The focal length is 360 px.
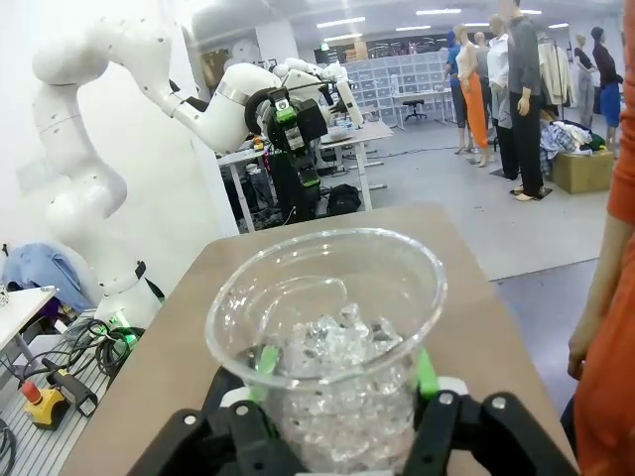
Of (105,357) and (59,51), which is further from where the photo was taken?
(105,357)

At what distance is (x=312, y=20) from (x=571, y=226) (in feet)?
15.050

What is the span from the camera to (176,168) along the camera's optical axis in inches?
68.54

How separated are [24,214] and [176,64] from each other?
1.542m

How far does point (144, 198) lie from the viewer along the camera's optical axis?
1805mm

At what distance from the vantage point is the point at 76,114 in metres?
0.626

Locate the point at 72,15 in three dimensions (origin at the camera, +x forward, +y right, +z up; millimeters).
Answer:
(1356, -1300, 1283)

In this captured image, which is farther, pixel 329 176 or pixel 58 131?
pixel 329 176

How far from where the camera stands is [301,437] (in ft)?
0.326

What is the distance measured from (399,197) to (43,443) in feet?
10.968

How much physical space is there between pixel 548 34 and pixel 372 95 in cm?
338.7

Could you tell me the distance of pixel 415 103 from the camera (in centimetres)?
527.5

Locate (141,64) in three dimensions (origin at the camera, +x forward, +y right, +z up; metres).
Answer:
(0.578, -0.324, 0.354)

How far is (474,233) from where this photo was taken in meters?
2.439

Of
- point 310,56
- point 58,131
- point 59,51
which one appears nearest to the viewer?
point 59,51

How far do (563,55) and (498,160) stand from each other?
63.19 inches

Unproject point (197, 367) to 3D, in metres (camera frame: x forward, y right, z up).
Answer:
(0.483, -0.161, -0.168)

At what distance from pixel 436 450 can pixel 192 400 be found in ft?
1.351

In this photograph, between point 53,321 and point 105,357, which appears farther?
point 53,321

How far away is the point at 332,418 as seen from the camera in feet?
0.323

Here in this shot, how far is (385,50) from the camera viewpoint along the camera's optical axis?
4904mm

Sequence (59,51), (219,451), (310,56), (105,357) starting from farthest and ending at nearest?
(310,56) > (105,357) > (59,51) > (219,451)

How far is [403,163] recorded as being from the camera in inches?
175.09
